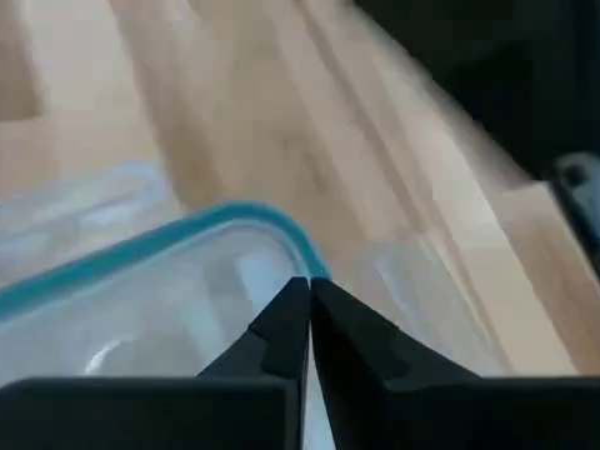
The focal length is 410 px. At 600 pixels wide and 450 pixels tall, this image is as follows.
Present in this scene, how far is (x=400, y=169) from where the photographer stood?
0.883 ft

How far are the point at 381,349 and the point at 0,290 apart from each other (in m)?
0.178

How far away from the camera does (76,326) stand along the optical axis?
17.5 cm

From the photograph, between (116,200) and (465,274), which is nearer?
(116,200)

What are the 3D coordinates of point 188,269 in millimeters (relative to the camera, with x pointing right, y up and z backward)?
(-57, -22, -201)

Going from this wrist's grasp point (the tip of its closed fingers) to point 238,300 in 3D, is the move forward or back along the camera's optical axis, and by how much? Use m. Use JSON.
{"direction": "forward", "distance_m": 0.095}

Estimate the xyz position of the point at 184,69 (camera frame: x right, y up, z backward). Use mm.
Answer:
(-69, 93, -239)

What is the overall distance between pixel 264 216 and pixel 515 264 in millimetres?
174

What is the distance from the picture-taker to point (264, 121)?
246 millimetres

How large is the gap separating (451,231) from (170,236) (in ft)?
0.576

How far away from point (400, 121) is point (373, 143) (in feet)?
0.102

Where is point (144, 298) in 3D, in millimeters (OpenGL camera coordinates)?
(-75, -35, -189)

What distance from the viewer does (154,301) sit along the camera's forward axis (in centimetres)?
19.1

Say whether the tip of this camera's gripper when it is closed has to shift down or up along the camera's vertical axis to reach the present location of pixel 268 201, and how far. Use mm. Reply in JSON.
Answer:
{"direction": "up", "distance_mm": 33}

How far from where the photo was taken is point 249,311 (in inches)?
8.06

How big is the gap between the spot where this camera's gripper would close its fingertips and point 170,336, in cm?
10.7

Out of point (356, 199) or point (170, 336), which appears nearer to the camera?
point (170, 336)

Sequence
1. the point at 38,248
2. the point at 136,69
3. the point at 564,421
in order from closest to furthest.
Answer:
the point at 564,421 < the point at 38,248 < the point at 136,69

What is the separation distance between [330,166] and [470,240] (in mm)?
105

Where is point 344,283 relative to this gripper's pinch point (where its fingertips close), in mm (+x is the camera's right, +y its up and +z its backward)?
(21, -13, -119)

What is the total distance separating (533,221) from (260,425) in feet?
1.009

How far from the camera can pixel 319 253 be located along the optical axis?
0.752 feet

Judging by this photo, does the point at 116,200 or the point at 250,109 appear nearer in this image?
the point at 116,200

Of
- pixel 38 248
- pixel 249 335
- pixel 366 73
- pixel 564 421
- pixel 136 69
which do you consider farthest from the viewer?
pixel 366 73

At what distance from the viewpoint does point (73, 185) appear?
19.4 cm

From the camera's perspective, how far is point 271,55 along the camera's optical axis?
0.869ft

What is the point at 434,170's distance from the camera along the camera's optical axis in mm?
278
